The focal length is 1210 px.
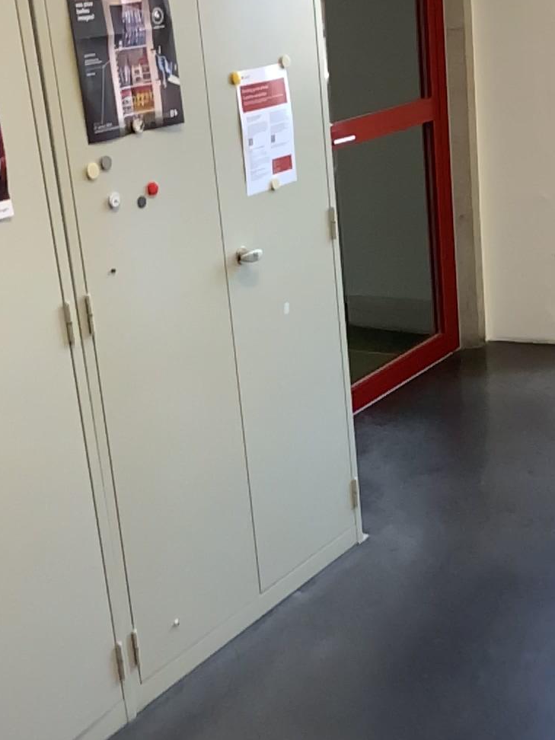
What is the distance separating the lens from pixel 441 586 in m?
3.24

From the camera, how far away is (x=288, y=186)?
10.2 feet

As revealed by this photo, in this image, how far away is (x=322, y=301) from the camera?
328cm

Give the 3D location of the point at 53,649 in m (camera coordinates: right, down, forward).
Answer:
(-0.48, 0.60, 2.59)

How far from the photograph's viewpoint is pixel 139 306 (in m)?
2.72

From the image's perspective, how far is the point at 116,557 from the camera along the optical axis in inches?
108

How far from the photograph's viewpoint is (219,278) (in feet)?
9.68

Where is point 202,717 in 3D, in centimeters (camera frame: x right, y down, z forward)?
(-17, 79, 275)

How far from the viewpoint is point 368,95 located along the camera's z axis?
4829mm

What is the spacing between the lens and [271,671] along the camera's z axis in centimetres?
291

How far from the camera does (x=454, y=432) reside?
4326 millimetres

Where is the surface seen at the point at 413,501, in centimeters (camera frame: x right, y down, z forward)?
(43, 41, 379)
